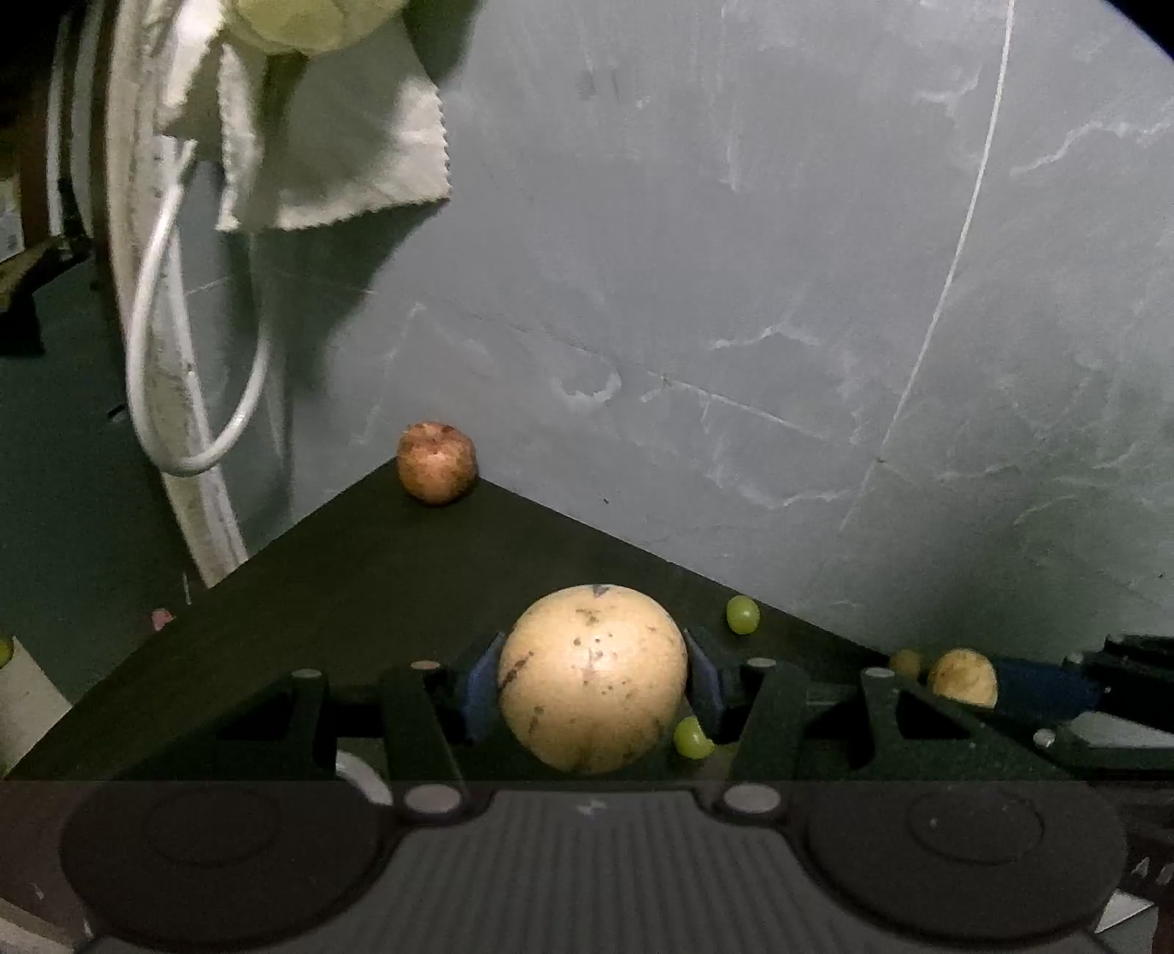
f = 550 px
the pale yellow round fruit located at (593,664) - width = 0.047 metres
